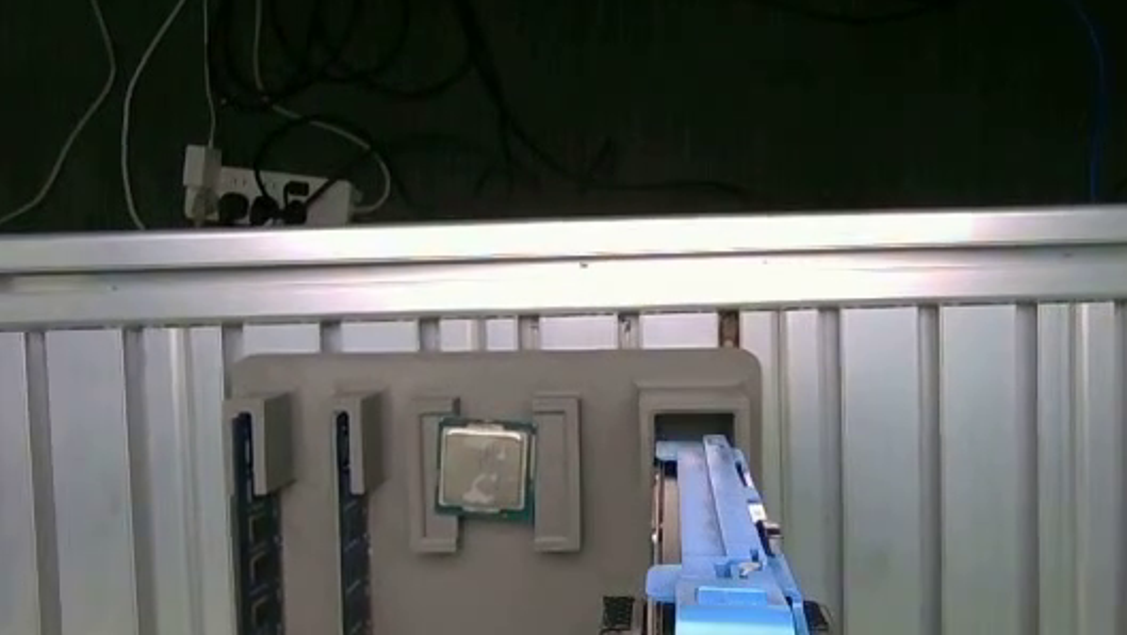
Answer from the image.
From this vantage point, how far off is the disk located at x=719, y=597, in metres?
roughly 0.133 metres
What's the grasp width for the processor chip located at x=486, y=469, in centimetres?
roughly 3.6 centimetres
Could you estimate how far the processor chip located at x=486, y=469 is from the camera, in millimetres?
roughly 318 millimetres
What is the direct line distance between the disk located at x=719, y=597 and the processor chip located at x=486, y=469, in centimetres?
roughly 20.1 centimetres
